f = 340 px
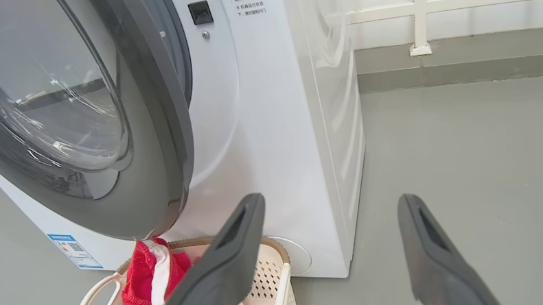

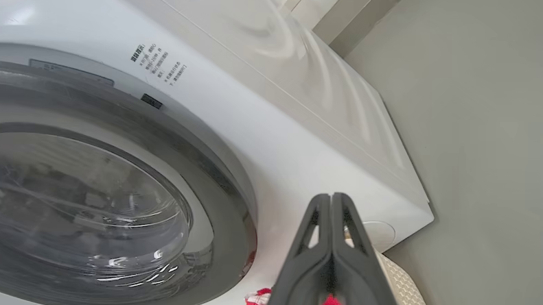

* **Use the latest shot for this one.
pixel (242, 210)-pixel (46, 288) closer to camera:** pixel (242, 210)
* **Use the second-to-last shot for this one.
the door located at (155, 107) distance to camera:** 11 inches
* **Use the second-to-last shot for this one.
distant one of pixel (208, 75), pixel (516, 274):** pixel (516, 274)
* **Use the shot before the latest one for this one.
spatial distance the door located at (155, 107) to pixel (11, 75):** 13 inches
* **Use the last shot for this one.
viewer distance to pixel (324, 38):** 43 inches
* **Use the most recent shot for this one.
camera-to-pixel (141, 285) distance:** 23 inches
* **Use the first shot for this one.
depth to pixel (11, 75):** 19 inches
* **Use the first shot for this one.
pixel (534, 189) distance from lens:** 23 inches
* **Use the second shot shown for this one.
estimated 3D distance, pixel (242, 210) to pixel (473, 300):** 13 inches
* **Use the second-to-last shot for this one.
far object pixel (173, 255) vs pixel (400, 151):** pixel (400, 151)
